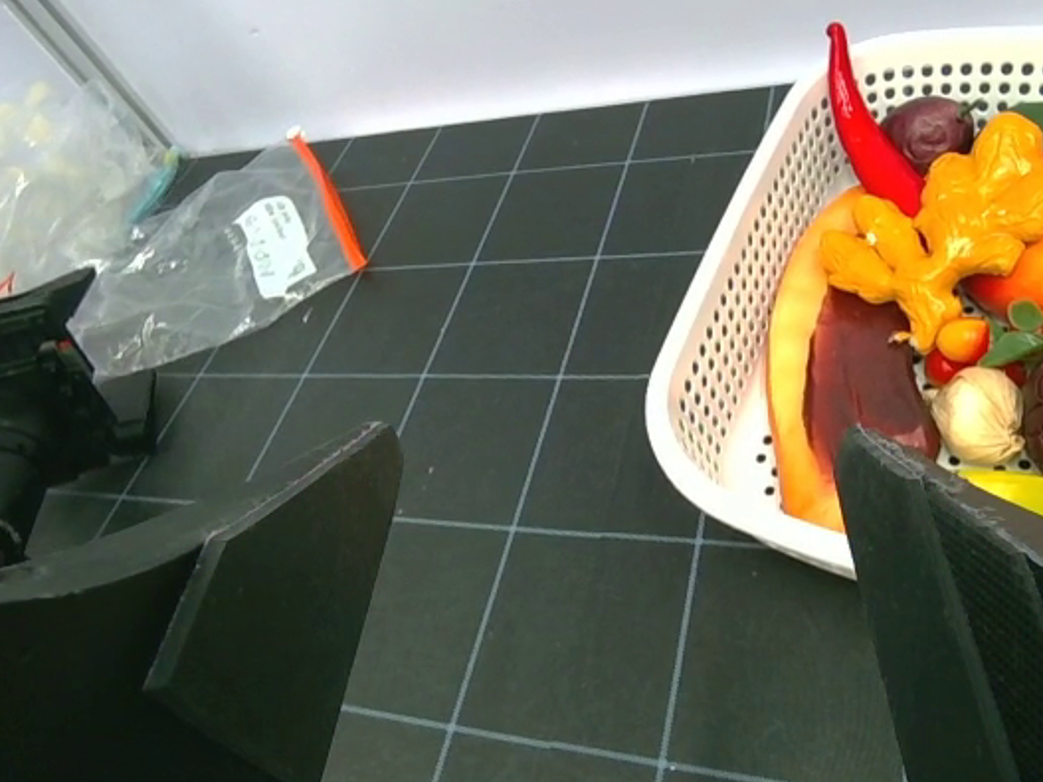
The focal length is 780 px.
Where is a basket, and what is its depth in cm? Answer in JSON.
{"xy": [707, 398], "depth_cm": 40.4}
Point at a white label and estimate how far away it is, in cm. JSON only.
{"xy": [276, 232], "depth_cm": 65.9}
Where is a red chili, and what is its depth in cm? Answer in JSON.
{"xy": [883, 167], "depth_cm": 45.5}
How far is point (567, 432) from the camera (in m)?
0.474
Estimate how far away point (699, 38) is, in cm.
63.9
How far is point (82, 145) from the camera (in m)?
0.762
